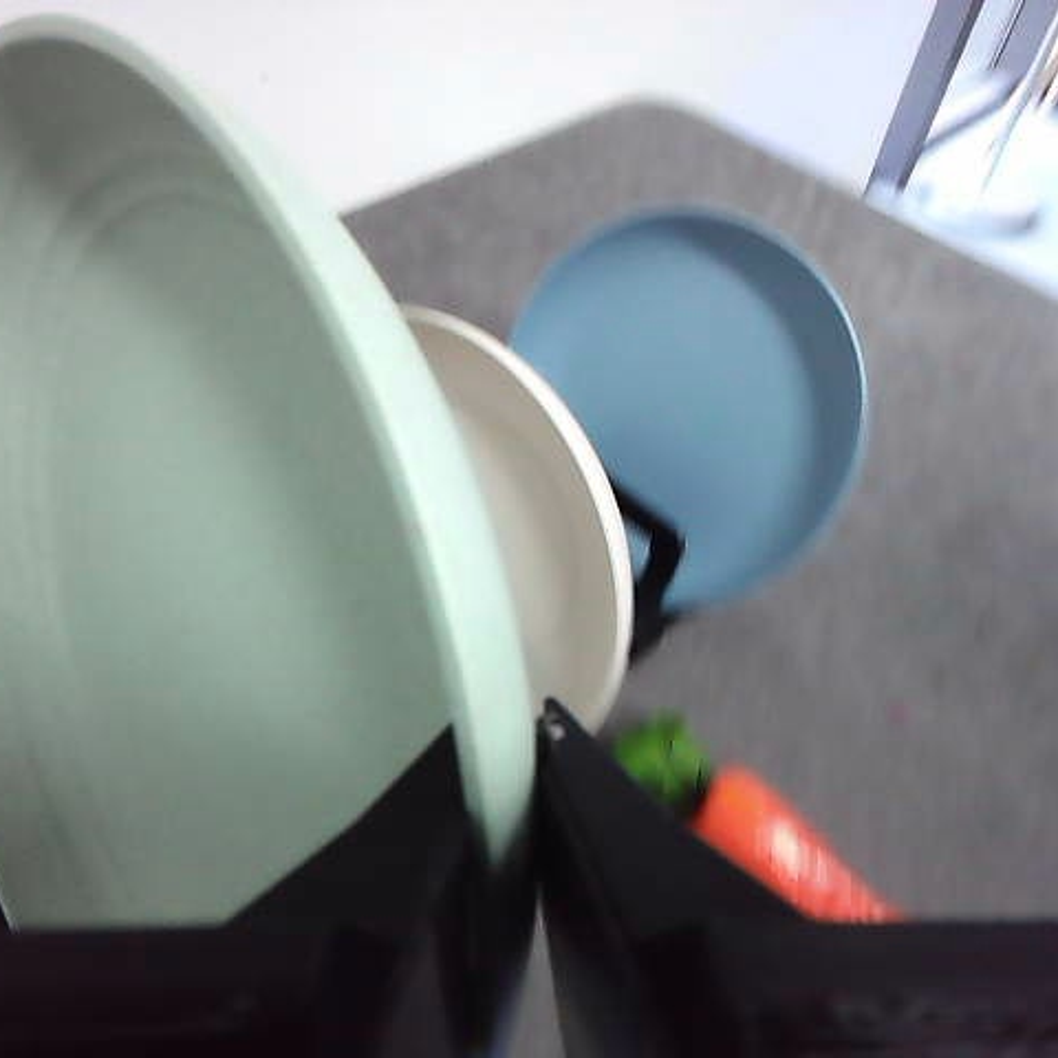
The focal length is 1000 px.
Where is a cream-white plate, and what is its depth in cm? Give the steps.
Pixel: (543, 541)
Edge pixels: (486, 334), (610, 713)
Size in the image = √((610 − 486)² + (713 − 334)²) = 399 px
True size ≈ 14.5 cm
Depth = focal length × true size / size in the image = 1000 × 14.5 / 399 = 36.3 cm
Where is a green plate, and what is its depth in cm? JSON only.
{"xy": [170, 508], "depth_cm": 20.0}
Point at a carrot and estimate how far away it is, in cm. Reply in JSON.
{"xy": [785, 838], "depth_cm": 42.3}
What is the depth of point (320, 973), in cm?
6.2
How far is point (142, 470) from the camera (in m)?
0.20
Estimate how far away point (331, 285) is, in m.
0.10
